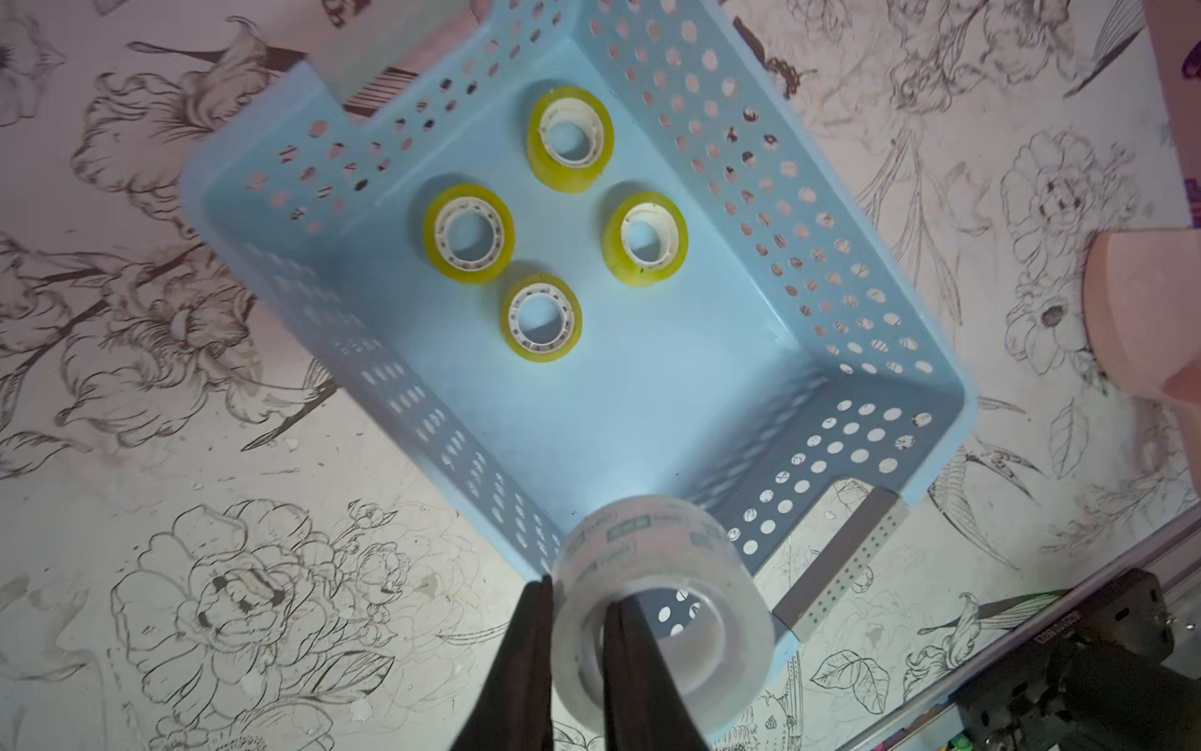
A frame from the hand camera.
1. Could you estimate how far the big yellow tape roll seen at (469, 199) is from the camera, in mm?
228 millimeters
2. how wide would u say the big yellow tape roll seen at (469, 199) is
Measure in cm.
4.7 centimeters
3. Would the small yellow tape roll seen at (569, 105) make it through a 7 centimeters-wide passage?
yes
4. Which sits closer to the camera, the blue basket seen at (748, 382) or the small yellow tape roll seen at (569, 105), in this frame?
the small yellow tape roll
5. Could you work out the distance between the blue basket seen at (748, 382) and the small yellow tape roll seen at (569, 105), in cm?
19.1 centimeters
